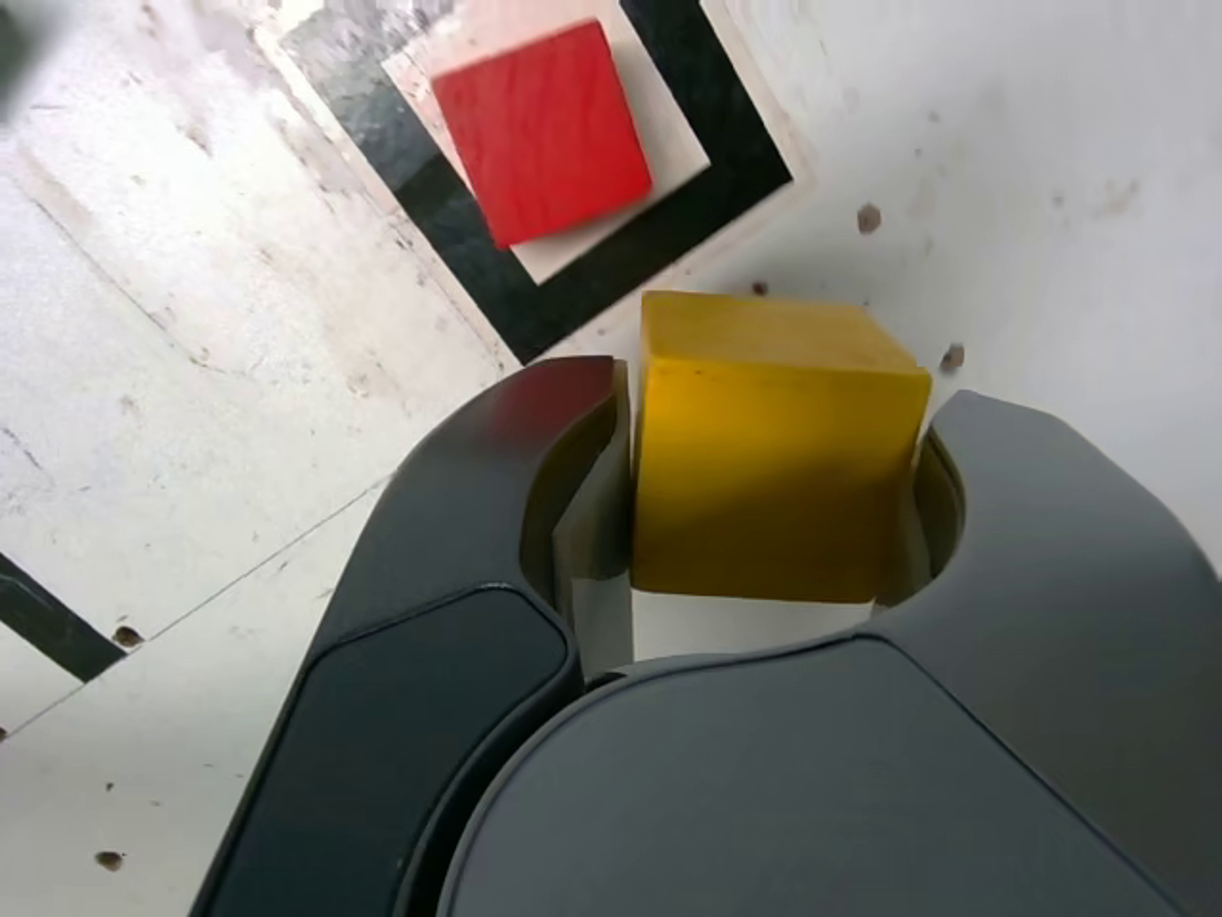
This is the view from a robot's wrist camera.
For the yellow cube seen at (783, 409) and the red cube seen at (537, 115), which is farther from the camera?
The red cube
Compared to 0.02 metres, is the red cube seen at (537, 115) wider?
Yes
